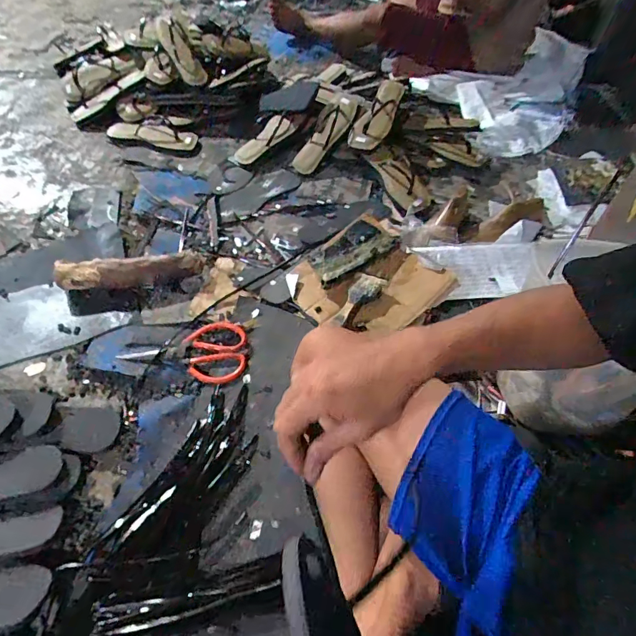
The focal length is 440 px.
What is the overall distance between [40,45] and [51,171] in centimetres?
76.4

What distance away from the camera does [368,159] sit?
1027mm

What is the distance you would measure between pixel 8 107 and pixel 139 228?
671 mm

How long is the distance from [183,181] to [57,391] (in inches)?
22.39

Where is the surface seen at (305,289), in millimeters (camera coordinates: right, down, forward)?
(-20, -45, 695)

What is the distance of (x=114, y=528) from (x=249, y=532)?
0.177 metres

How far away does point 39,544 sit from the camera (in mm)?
547

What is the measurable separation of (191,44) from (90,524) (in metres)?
1.195

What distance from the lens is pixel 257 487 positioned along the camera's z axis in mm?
610

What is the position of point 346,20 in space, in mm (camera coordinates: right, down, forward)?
(98, -1022, 1497)

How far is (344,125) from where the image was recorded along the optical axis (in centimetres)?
104.3

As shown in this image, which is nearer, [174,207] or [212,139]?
[174,207]

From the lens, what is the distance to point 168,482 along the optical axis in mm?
617

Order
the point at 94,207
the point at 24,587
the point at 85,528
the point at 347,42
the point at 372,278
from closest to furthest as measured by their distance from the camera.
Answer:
the point at 24,587
the point at 85,528
the point at 372,278
the point at 94,207
the point at 347,42

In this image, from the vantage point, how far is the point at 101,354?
28.91 inches

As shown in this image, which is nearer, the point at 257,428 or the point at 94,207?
the point at 257,428

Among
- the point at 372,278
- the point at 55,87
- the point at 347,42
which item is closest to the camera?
the point at 372,278

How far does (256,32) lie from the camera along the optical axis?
1497 mm

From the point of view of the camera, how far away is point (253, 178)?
1.059m

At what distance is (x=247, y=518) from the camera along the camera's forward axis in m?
0.586

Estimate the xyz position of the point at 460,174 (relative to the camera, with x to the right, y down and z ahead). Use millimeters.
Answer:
(354, -357, 1086)

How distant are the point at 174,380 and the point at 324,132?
0.699 meters

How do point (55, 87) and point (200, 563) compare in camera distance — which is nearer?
point (200, 563)
